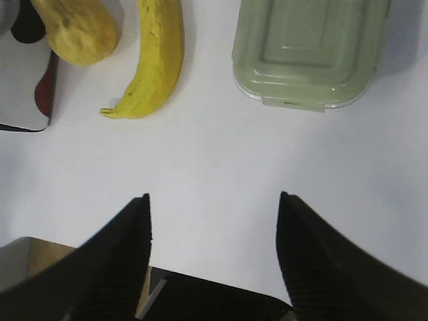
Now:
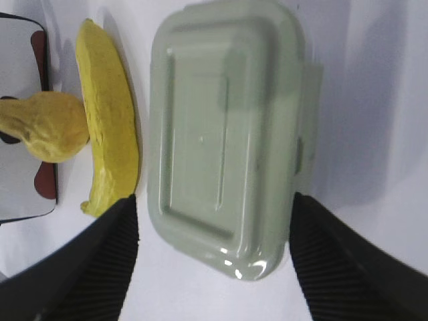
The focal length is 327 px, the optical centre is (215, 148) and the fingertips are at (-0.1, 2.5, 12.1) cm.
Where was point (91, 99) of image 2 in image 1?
out of view
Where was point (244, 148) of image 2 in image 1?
out of view
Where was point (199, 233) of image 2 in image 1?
[297, 72]
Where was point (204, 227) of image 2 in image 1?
[303, 65]
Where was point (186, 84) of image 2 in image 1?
out of view
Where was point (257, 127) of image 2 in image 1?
out of view
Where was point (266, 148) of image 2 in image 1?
out of view
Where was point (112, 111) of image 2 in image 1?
[168, 9]
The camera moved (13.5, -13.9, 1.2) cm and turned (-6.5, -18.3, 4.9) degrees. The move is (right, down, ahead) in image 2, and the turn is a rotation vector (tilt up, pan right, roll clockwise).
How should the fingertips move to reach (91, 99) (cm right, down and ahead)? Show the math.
In image 1: out of view, so can't triangulate
Estimated depth ≈ 29.3 cm
Right of the camera = (x - centre x) × depth / focal length = (91 - 215) × 29.3 / 327 = -11.1 cm
Down from the camera = (y - centre y) × depth / focal length = (99 - 148) × 29.3 / 327 = -4.4 cm
From the fingertips = (right, down, depth) - fingertips = (-11.1, -4.4, 29.3) - (-0.1, 2.5, 12.1) = (-11.0, -6.9, 17.2) cm
Would closing now pinch that exact spot? no
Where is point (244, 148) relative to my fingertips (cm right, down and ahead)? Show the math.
In image 1: out of view, so can't triangulate
Estimated depth ≈ 16.6 cm
Right of the camera = (x - centre x) × depth / focal length = (244 - 215) × 16.6 / 327 = 1.5 cm
Down from the camera = (y - centre y) × depth / focal length = (148 - 148) × 16.6 / 327 = 0.0 cm
From the fingertips = (right, down, depth) - fingertips = (1.5, 0.0, 16.6) - (-0.1, 2.5, 12.1) = (1.6, -2.5, 4.5) cm
Would closing now pinch that exact spot? no
